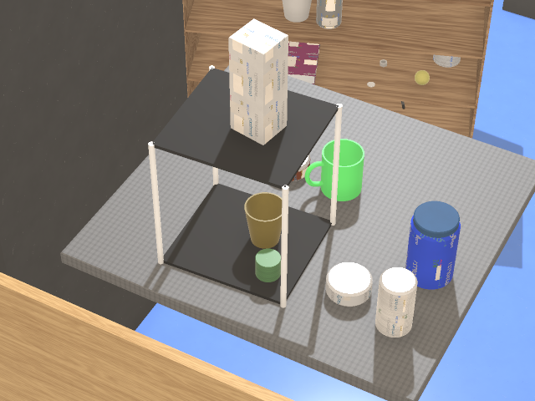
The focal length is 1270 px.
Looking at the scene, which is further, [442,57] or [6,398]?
[442,57]

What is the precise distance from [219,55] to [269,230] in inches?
47.46

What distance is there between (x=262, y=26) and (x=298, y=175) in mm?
509

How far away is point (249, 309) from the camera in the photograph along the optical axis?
7.605 feet

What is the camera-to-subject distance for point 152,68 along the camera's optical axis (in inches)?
110.54

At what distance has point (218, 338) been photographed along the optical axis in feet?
10.492

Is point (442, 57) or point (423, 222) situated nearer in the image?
point (423, 222)

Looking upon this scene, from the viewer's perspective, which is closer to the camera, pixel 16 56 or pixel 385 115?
pixel 16 56

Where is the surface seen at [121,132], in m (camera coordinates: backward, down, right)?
(-2.780, -0.149, -0.319)

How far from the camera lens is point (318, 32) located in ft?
10.782

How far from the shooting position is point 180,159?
8.546 ft

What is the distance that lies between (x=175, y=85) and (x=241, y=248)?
65.7 cm

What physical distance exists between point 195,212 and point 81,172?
327 millimetres

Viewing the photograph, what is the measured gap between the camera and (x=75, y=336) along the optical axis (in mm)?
1907

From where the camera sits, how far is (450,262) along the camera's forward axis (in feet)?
7.591

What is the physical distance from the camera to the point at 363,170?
258.2 centimetres

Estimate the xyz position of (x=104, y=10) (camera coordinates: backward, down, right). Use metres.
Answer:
(-2.536, -0.379, -0.324)
